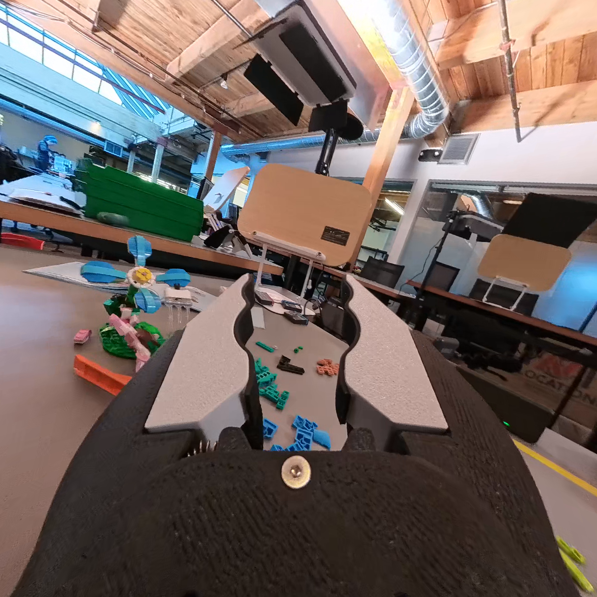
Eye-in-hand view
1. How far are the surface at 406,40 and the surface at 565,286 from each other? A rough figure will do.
approx. 10 feet
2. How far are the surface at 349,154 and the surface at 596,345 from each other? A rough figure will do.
approx. 15 feet
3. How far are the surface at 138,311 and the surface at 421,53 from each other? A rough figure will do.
approx. 10 feet
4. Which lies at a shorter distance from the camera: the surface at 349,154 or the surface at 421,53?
the surface at 421,53
